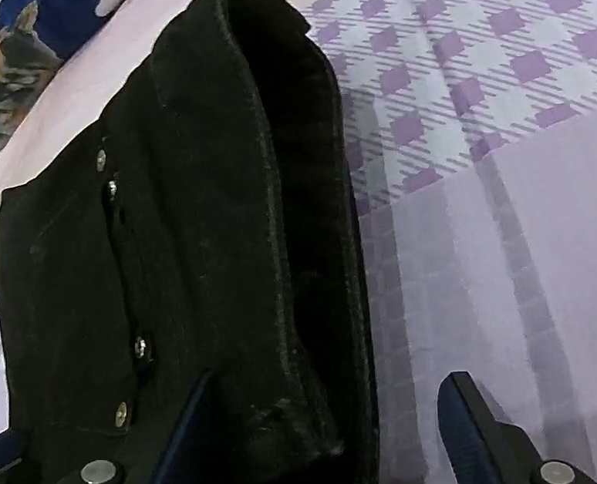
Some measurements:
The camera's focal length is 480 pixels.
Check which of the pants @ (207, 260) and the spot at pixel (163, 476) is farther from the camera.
pants @ (207, 260)
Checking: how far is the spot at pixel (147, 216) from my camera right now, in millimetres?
157
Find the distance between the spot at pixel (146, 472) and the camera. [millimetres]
75
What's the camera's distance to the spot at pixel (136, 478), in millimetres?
74
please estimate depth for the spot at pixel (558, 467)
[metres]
0.07
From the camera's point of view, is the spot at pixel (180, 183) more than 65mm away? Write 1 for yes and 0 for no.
1
